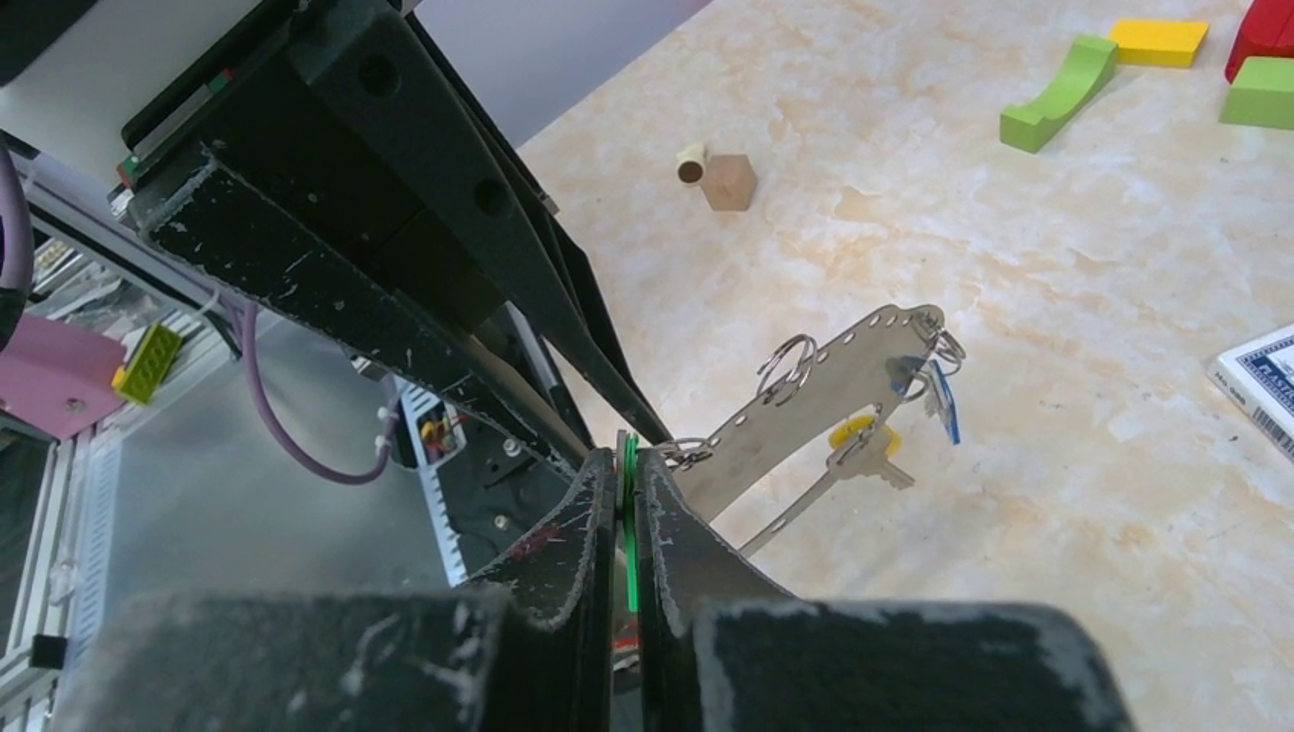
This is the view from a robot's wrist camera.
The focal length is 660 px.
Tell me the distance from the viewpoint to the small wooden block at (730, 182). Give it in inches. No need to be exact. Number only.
19
